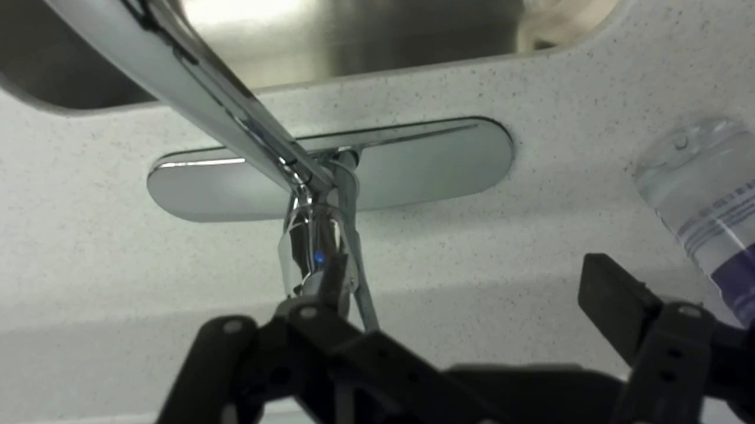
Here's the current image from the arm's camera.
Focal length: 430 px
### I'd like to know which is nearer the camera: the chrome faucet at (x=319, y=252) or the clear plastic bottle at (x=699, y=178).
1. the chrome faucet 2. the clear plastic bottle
1

